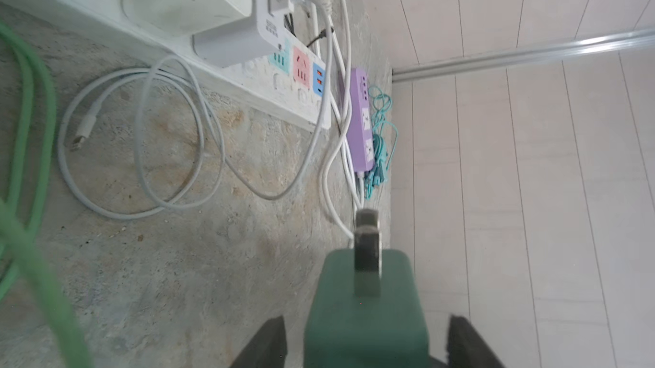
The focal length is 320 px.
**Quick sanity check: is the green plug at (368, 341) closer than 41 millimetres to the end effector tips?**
yes

